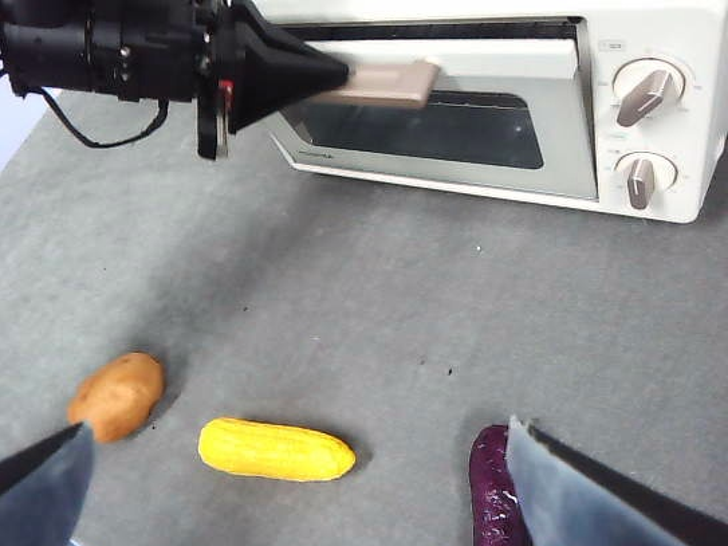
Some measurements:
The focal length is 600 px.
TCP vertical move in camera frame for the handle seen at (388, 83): up
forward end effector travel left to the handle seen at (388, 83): 0.294 m
